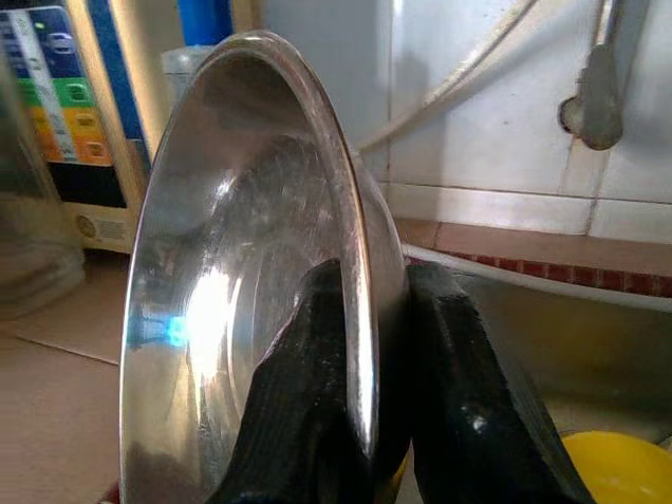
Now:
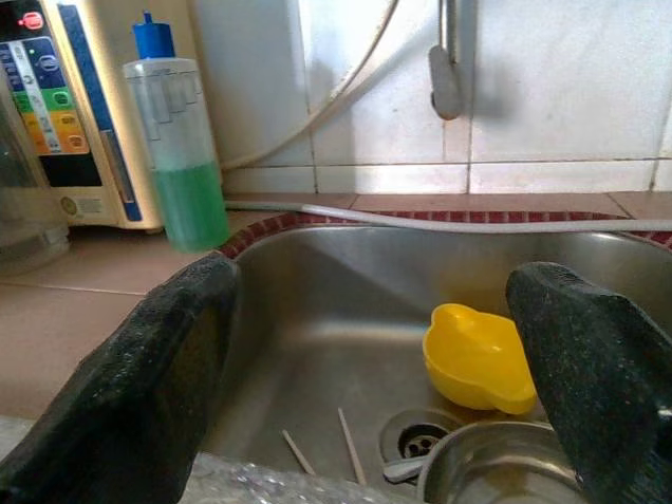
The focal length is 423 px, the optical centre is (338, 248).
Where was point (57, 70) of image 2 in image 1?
[72, 54]
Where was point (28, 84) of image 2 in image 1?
[34, 69]
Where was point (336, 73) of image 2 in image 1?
[434, 70]
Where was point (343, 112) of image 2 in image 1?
[436, 120]
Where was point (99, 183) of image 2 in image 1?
[123, 204]
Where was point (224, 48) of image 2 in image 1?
[288, 26]
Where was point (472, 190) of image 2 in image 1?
[593, 233]
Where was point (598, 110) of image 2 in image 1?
out of view
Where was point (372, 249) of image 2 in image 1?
hidden
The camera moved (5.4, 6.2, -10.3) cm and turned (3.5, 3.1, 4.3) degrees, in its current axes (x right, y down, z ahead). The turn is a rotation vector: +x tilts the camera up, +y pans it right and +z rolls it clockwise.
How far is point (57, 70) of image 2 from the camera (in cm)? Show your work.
Same point in image 1: (72, 54)
Lens distortion: small
With the camera's turn undone = (72, 54) rotated by (-3.5, -3.1, -4.3) degrees = (33, 99)
Shift in y = 99 − 70 = 29 px
Pixels from centre = 99 − 248 = -149 px
Depth = (focal length × move down − pixels from centre × move ahead) / shift = (423 × 6.2 − (-149) × (-10.3)) / 29 = (2622.6 − 1534.7) / 29 = 1087.9 / 29 = 37.5 cm
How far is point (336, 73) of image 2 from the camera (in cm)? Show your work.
Same point in image 1: (434, 70)
Lens distortion: small
With the camera's turn undone = (434, 70) rotated by (-3.5, -3.1, -4.3) degrees = (396, 96)
Shift in x = 396 − 336 = 60 px
Pixels from centre = 396 − 338 = 58 px
Depth = (focal length × move right − pixels from centre × move ahead) / shift = (423 × 5.4 − 58 × (-10.3)) / 60 = (2284.2 − (-597.4)) / 60 = 2881.6 / 60 = 48.0 cm
